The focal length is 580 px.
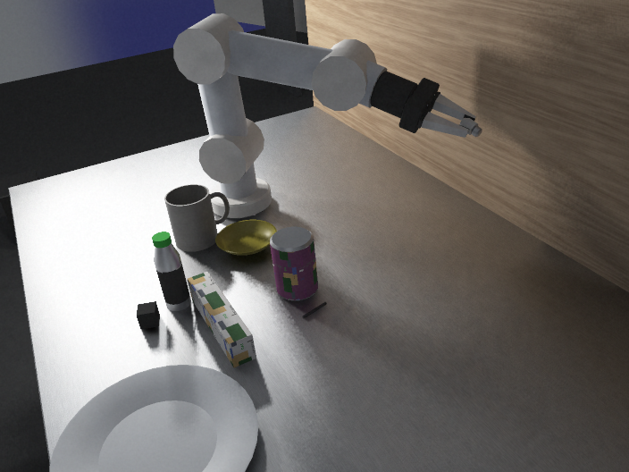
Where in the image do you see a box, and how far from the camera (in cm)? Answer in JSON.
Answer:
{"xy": [222, 319], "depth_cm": 89.9}

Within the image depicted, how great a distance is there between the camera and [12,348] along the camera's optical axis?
194.2 centimetres

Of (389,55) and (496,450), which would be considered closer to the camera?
(496,450)

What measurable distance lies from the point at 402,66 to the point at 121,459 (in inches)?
39.12

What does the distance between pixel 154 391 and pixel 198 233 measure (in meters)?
0.383

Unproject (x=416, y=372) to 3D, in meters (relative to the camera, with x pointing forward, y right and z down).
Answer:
(0.842, 0.148, 0.197)

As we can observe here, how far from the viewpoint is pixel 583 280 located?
0.988 meters

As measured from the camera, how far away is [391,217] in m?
1.209

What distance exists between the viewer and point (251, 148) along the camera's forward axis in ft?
3.972

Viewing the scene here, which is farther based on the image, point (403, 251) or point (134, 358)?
point (403, 251)

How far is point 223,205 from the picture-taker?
1244mm

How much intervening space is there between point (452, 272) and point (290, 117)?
874 mm

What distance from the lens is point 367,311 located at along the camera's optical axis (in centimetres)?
96.4

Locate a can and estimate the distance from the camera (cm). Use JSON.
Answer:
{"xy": [294, 263], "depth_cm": 95.4}

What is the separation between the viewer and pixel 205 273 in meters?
1.006

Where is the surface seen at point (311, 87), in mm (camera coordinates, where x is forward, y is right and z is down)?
(1124, -6, -286)

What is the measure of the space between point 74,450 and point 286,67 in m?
0.738

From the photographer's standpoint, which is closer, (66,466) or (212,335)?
(66,466)

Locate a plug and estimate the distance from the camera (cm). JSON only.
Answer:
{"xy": [471, 126], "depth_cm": 106.7}

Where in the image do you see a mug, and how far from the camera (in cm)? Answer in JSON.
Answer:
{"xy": [194, 216], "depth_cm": 112.0}

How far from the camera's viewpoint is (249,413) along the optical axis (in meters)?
0.779
